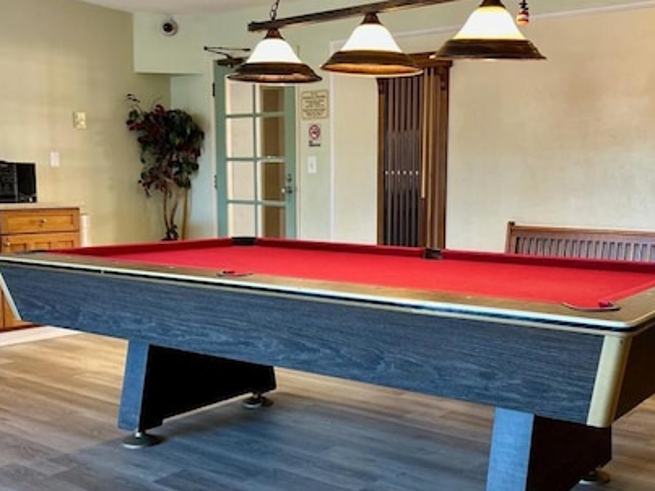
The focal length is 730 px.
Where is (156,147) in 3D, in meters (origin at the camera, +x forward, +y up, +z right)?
(6.55, 0.84, -1.46)

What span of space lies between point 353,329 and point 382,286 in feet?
0.51

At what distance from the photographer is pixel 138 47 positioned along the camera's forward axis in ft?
21.2

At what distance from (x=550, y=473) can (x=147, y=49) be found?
17.6 ft

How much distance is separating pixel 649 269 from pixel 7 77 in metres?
4.85

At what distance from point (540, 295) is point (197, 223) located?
499 centimetres

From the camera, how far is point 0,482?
273cm

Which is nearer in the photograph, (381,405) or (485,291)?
(485,291)

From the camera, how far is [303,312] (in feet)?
6.90

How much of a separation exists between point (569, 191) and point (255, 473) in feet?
8.83

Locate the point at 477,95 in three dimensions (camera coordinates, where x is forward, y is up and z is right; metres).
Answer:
(4.78, 0.98, 0.98)

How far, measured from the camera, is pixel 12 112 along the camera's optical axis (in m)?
5.72

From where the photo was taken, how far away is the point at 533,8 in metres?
4.51

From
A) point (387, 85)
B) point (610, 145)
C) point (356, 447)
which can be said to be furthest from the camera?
point (387, 85)

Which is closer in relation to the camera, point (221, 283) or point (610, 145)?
point (221, 283)

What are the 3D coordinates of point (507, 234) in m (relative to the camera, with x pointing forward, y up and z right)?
(4.55, 0.07, 1.14)

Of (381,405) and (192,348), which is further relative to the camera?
(381,405)

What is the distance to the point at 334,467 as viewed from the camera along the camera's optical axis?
2791 millimetres

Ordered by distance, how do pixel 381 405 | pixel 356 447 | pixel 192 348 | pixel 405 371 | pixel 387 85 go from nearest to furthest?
1. pixel 405 371
2. pixel 192 348
3. pixel 356 447
4. pixel 381 405
5. pixel 387 85

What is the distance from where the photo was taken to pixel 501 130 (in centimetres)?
468

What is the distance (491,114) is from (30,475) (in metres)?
3.35

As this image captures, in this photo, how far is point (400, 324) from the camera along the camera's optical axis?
75.4 inches

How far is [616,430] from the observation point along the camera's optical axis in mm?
3126
